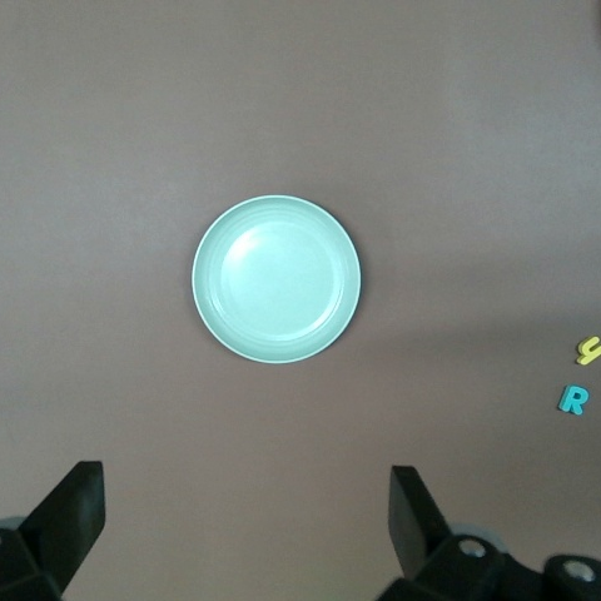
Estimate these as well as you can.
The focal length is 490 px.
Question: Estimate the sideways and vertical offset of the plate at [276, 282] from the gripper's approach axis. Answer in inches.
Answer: right by 0.3 / up by 2.1

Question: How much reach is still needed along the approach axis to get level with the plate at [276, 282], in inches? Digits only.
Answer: 17.3

